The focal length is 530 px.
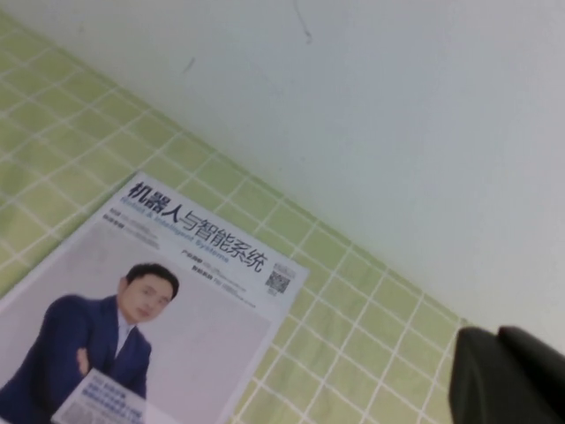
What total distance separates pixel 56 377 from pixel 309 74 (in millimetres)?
338

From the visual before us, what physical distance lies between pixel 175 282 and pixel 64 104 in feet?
0.808

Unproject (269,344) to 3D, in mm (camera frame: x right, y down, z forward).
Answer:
(-11, 113, 501)

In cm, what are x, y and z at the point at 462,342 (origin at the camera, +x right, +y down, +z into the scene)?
(3.8, 2.5, 11.3)

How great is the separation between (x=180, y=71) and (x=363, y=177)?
0.756ft

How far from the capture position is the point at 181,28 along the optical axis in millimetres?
549

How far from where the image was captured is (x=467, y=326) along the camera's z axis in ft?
1.976

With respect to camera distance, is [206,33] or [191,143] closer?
[206,33]

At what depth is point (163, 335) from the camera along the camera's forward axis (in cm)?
46.8

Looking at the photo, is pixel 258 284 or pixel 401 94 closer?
pixel 401 94

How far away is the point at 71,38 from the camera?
65.6cm

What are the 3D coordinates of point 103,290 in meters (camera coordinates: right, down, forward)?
(-0.156, 0.058, 0.473)

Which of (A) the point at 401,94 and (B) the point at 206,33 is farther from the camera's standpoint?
(B) the point at 206,33

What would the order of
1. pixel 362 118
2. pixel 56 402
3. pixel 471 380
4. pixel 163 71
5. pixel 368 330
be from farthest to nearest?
pixel 163 71
pixel 368 330
pixel 362 118
pixel 56 402
pixel 471 380

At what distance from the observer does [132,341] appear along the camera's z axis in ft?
1.494

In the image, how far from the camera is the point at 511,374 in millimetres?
94

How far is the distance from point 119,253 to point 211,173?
15.1 centimetres

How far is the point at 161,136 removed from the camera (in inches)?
24.05

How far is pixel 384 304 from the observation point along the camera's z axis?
0.578m

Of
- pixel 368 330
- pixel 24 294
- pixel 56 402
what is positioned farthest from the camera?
pixel 368 330

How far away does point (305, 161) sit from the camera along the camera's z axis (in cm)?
57.8

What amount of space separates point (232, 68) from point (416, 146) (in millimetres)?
202

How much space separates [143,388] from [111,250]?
0.440 feet
